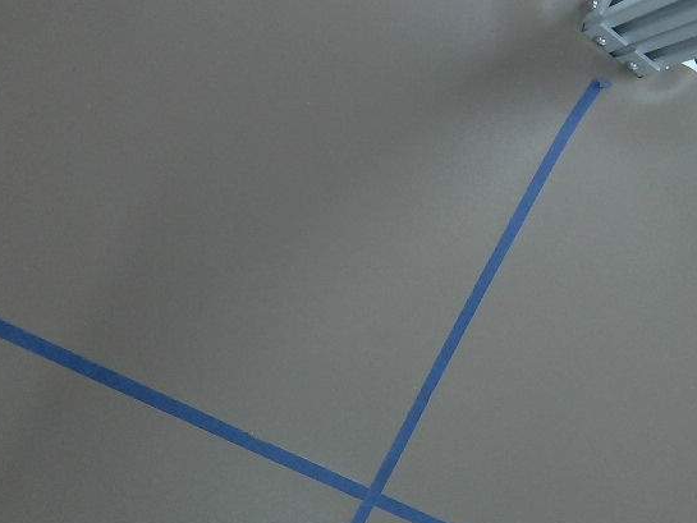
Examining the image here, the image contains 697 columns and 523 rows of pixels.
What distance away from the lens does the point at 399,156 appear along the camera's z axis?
411 mm

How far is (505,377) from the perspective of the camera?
17.55 inches

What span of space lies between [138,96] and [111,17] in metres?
0.049

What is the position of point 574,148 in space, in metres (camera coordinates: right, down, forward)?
(0.171, -0.085, 0.441)

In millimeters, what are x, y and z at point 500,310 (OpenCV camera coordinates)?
(113, 36, 440)

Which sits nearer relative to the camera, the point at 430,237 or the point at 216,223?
the point at 216,223

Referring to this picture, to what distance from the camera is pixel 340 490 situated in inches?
16.67

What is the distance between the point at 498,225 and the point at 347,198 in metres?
0.115

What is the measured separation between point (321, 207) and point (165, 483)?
20.7cm

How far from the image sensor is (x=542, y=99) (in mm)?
431

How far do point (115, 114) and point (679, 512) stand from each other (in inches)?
21.04

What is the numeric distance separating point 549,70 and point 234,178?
241mm

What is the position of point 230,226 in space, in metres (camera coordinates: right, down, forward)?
(-0.076, -0.023, 0.390)

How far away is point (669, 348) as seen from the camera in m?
0.478

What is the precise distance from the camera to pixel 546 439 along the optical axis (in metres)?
0.459

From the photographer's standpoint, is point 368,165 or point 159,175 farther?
point 368,165

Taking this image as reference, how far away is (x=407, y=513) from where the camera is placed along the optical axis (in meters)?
0.437

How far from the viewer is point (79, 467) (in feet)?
1.253

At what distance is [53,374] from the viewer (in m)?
0.373

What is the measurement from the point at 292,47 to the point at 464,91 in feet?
0.408

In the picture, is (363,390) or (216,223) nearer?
(216,223)
